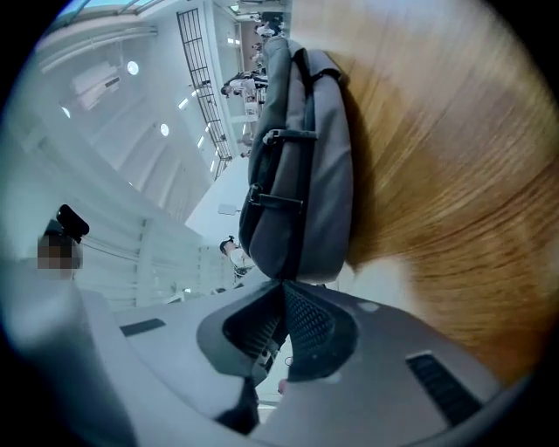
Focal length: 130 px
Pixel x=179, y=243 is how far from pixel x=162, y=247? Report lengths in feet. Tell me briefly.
Pixel x=179, y=243 lies at a distance from pixel x=162, y=247 of about 1.6 ft.
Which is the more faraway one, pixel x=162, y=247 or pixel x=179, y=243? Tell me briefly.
Between pixel x=162, y=247 and pixel x=179, y=243, the greater distance from the camera belongs to pixel x=179, y=243.
